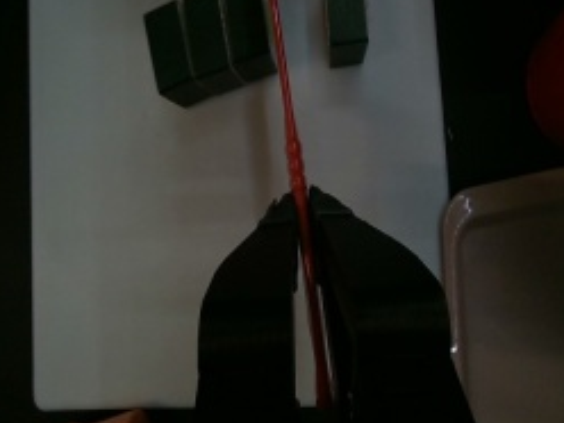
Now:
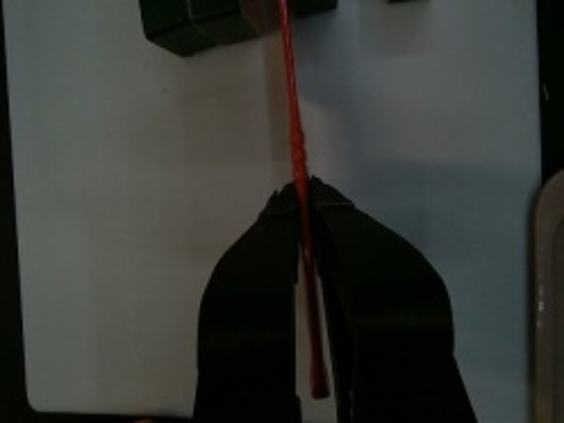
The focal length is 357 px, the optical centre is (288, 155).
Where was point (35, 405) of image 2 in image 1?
[41, 404]
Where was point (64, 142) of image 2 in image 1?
[77, 177]
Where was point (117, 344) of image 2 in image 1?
[115, 346]
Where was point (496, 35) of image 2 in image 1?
[411, 91]
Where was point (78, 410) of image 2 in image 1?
[79, 406]
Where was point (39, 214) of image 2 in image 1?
[53, 238]
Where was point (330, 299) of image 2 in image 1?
on the gripper
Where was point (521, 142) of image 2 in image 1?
[433, 171]
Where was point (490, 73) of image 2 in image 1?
[407, 120]
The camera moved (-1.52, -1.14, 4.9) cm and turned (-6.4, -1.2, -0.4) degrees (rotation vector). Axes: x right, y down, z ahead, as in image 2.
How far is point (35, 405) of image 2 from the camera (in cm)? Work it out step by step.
In image 1: (41, 404)
Lens distortion: small, but non-square pixels can throw off triangulation
Depth by eye ≈ 20.2 cm
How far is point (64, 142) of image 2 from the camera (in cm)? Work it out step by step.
In image 1: (77, 177)
Lens distortion: small
Corrected for the turn = (77, 177) rotated by (6.4, 1.2, 0.4) degrees = (87, 136)
Parallax in x = 87 - 64 = 23 px
Pixels from centre = 87 - 288 = -201 px
Depth = (focal length * move right - pixels from centre * move ahead) / parallax = (357 * (-1.52) - (-201) * 4.9) / 23 = (-542.64 - (-984.9)) / 23 = 442.26 / 23 = 19.2 cm
